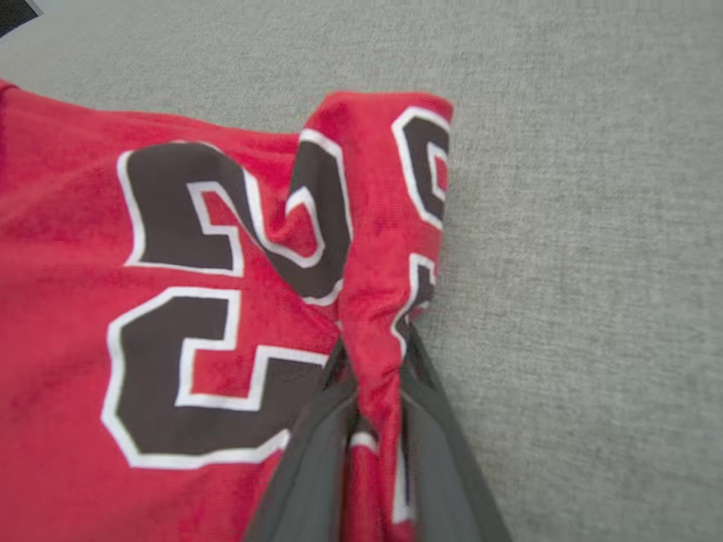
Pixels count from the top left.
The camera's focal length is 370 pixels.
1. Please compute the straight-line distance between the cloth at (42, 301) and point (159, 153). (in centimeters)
Just about 5.5 centimeters.
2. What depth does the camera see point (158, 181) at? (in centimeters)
Looks like 10.1 centimeters.
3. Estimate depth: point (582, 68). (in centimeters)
12.6 centimeters from the camera.
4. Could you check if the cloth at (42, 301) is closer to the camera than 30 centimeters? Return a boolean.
True
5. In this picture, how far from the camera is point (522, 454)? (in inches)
It's about 3.1 inches away.
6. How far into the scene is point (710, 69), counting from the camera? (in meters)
0.114 meters from the camera.
